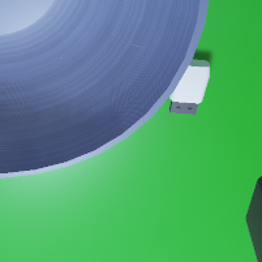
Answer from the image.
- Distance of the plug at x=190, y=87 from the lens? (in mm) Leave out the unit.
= 211
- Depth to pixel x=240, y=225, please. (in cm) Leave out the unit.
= 31.0
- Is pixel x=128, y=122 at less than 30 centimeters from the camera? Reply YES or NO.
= YES
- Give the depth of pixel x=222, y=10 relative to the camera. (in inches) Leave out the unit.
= 7.4
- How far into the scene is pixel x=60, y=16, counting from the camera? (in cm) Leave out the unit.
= 18.2
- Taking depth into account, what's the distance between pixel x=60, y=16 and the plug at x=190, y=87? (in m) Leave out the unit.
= 0.075
